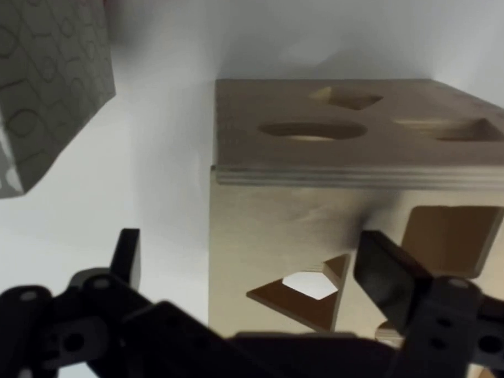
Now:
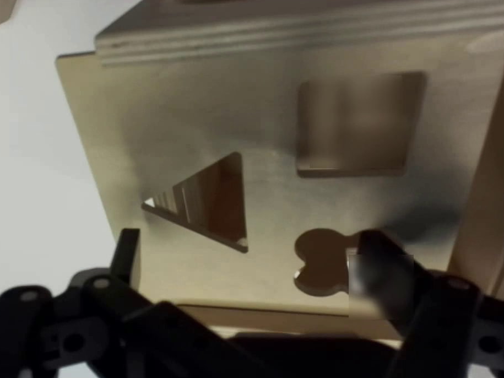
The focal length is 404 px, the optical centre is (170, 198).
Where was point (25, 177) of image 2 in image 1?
[10, 276]
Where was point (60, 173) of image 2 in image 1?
[46, 273]
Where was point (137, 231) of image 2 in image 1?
on the gripper
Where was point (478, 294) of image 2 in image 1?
on the gripper
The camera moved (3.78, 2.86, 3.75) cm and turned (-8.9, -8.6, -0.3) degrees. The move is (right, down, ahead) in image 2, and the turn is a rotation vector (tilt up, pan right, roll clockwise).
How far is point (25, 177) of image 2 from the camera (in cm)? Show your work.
Match in image 1: (10, 276)
Lens distortion: small
Corrected for the turn = (10, 276) rotated by (8.9, 8.6, 0.3) degrees = (79, 210)
Disparity in x = 79 - 25 = 54 px
Pixels from centre = 79 - 170 = -91 px
Depth = (focal length * move right - pixels from centre * move ahead) / disparity = (404 * 3.78 - (-91) * 3.75) / 54 = (1527.12 - (-341.25)) / 54 = 1868.37 / 54 = 34.6 cm
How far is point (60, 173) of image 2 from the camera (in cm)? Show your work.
Match in image 1: (46, 273)
Lens distortion: small
Corrected for the turn = (46, 273) rotated by (8.9, 8.6, 0.3) degrees = (111, 207)
Disparity in x = 111 - 60 = 51 px
Pixels from centre = 111 - 170 = -59 px
Depth = (focal length * move right - pixels from centre * move ahead) / disparity = (404 * 3.78 - (-59) * 3.75) / 51 = (1527.12 - (-221.25)) / 51 = 1748.37 / 51 = 34.3 cm
